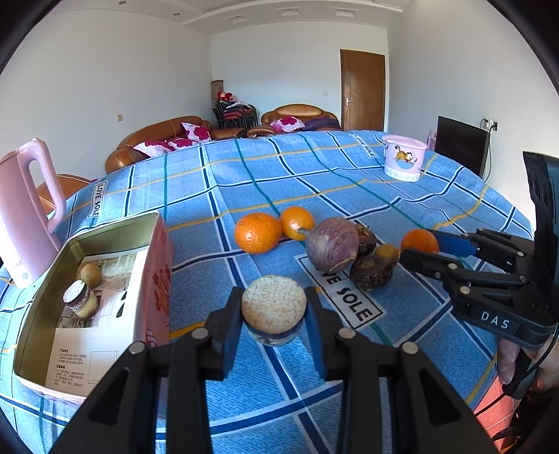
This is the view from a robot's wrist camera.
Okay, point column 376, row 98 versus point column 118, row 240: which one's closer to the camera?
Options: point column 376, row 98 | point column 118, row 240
point column 118, row 240
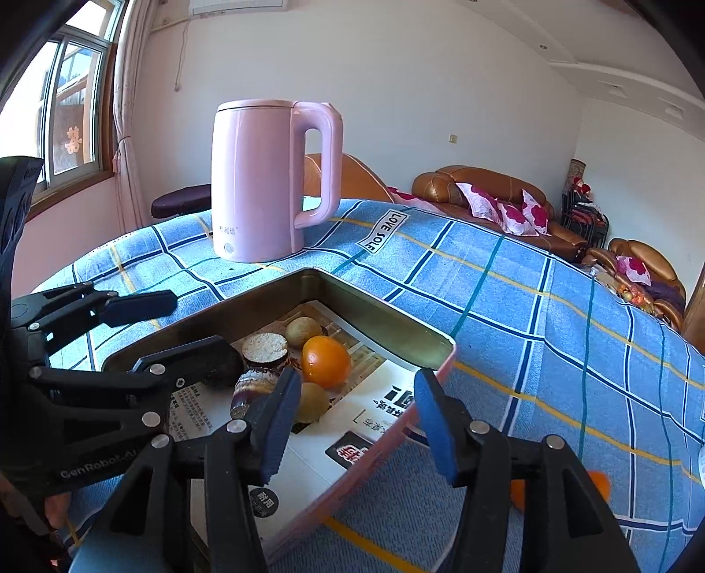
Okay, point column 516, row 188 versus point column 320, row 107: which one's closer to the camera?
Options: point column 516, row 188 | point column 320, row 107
point column 320, row 107
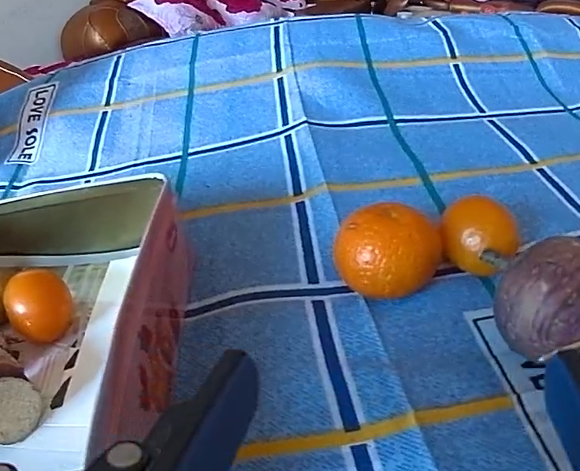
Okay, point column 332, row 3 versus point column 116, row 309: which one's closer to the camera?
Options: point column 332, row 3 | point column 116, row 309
point column 116, row 309
